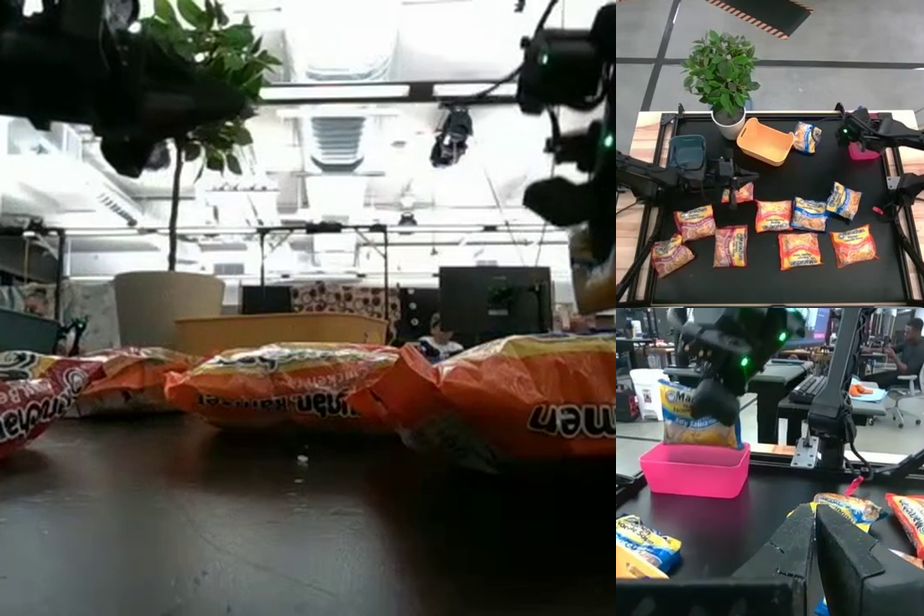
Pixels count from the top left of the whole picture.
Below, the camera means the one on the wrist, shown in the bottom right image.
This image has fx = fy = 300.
Input: Please give distance of the pink bin @ x=695, y=469 from the point at x=896, y=357. No need to be exact.
Output: 3.5m
Input: Check whether the distance from the camera to the point at x=896, y=357 exceeds 1m.
Output: Yes
Input: So how far away from us is the pink bin @ x=695, y=469 in this picture? No need to be exact.
Output: 0.5m
Input: Can you tell how far the point at x=890, y=500 is from the camera? No need to be exact.
Output: 0.5m
Input: For the log: distance between the point at x=902, y=450 and the point at x=910, y=546? No need to be exact.
Output: 2.6m
